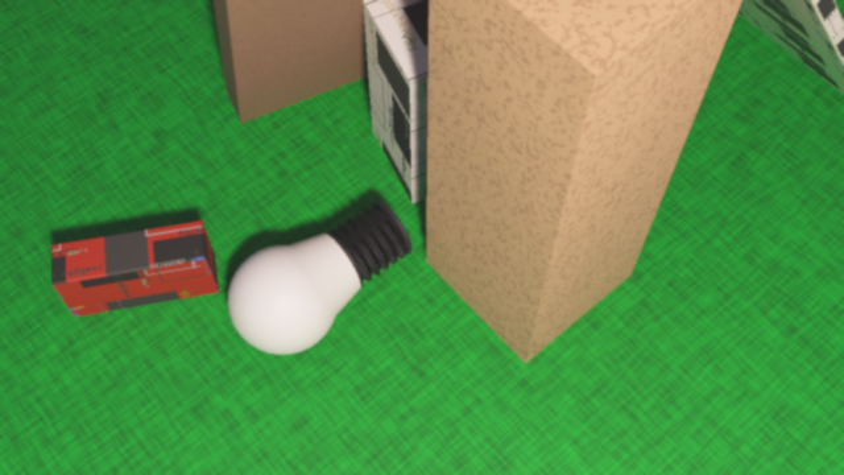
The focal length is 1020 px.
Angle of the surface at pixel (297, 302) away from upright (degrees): 55
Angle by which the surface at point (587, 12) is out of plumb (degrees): 90
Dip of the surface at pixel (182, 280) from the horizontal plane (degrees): 90
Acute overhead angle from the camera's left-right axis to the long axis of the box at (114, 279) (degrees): 11
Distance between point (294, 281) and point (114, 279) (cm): 7
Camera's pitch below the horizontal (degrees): 61
